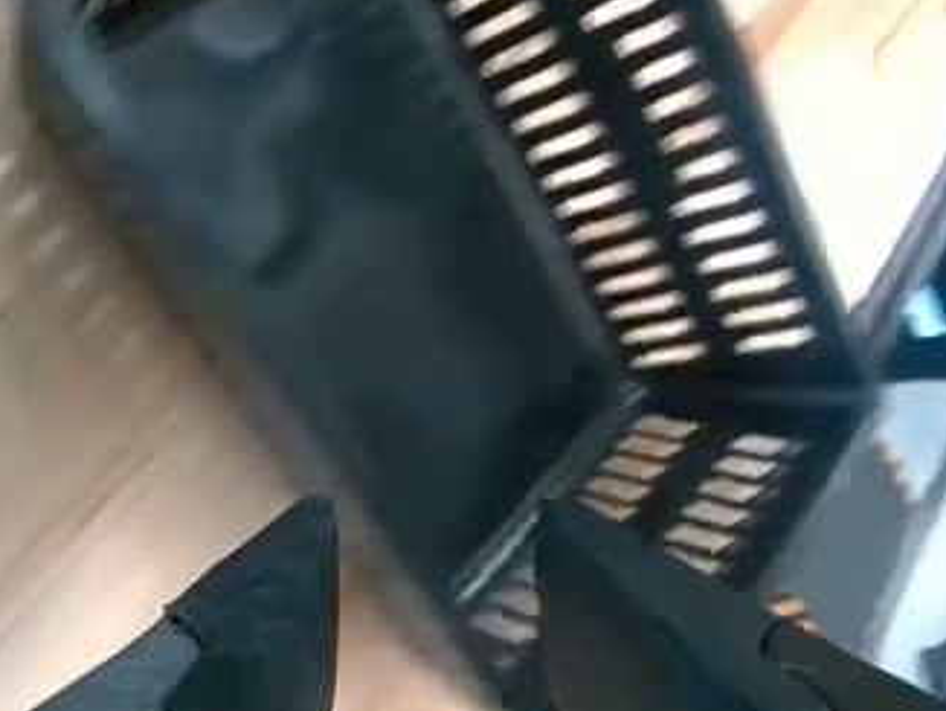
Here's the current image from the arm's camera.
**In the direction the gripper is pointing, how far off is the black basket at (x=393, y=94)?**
~111 millimeters.

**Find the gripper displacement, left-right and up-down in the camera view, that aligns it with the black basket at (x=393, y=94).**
6 millimeters left, then 44 millimeters up.

